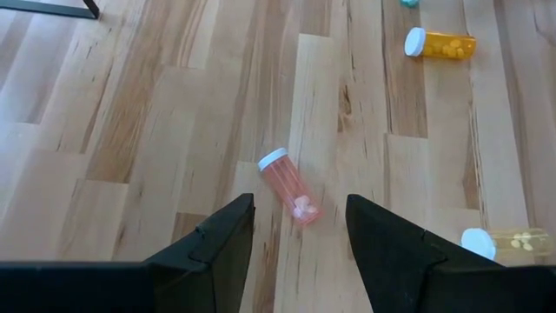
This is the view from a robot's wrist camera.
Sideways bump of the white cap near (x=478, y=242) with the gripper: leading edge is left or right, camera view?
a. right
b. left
a. right
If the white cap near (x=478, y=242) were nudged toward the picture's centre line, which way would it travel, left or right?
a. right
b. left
b. left
